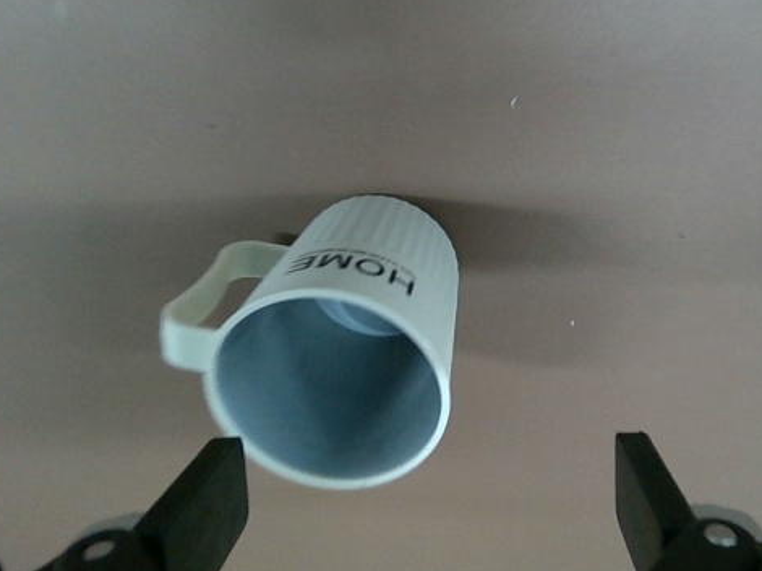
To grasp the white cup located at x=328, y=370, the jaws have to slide left.
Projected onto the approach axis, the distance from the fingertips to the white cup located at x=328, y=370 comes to 115 mm.
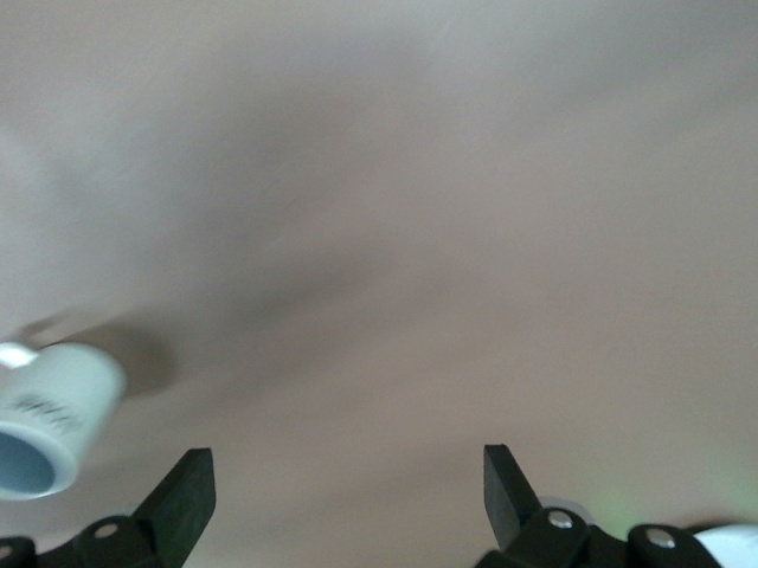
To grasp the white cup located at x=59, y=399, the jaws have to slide left.
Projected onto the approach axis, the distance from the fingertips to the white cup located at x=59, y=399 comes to 197 mm.
